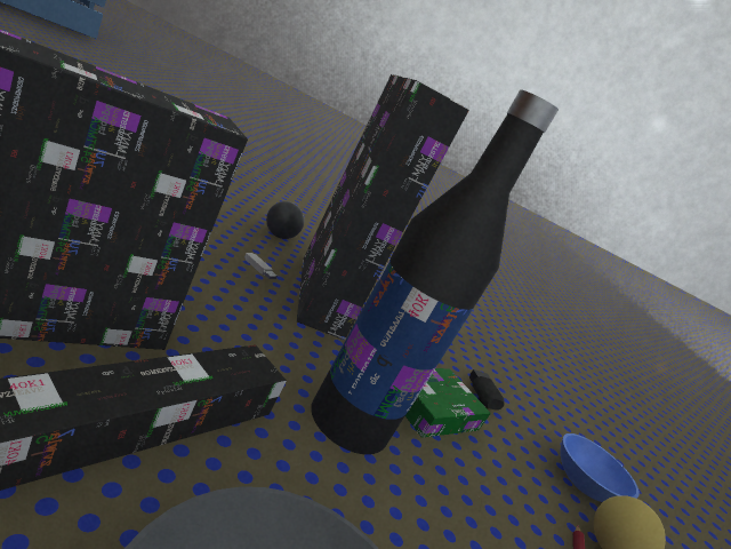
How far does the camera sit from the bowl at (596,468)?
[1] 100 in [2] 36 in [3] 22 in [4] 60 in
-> [3] 22 in
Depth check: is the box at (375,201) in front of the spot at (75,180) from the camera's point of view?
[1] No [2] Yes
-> [1] No
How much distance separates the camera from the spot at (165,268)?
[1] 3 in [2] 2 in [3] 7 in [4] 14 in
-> [4] 14 in
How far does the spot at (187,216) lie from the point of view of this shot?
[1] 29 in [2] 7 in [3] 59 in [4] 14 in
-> [4] 14 in
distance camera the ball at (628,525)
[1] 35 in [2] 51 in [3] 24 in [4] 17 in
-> [4] 17 in
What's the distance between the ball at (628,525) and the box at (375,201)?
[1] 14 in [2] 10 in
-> [1] 14 in
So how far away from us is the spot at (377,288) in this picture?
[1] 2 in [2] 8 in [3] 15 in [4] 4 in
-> [3] 15 in
